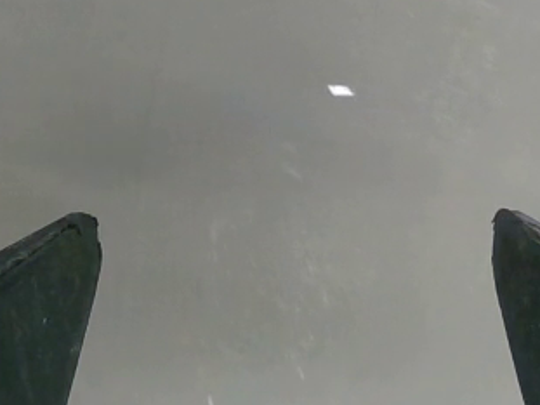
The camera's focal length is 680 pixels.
measured depth of the spot at pixel (393, 331): 278 mm.
depth to the spot at pixel (384, 280): 269 mm.
sensor-to-spot at pixel (358, 79) distance: 237 mm.
distance from camera to the spot at pixel (197, 68): 236 mm.
camera-to-spot at pixel (500, 39) distance: 231 mm.
the spot at pixel (179, 178) depth (from camera): 252 mm.
the spot at pixel (70, 32) observed depth: 231 mm.
